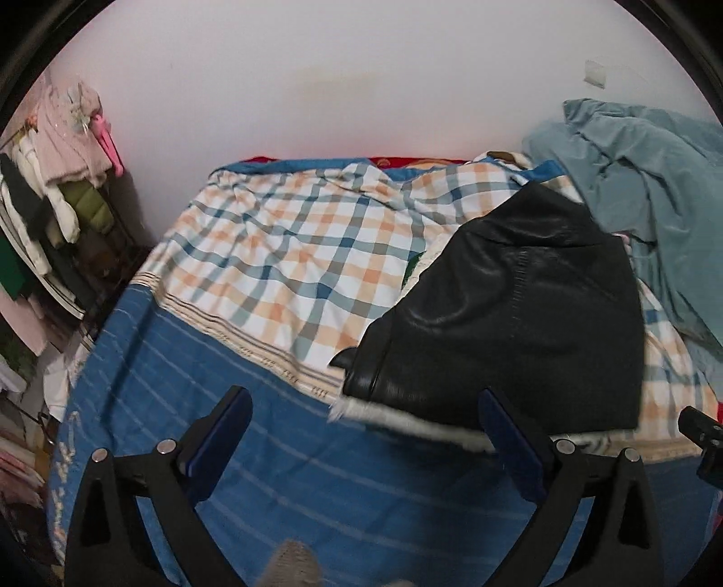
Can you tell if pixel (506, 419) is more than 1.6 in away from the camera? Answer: yes
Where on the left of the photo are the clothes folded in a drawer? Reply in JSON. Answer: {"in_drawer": false, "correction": "the clothes on the left are hanging up, not folded in a drawer"}
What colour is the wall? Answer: White
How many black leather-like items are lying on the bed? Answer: One
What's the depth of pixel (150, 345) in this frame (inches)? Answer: around 17.2 in
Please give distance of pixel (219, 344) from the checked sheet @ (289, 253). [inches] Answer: around 9.1 in
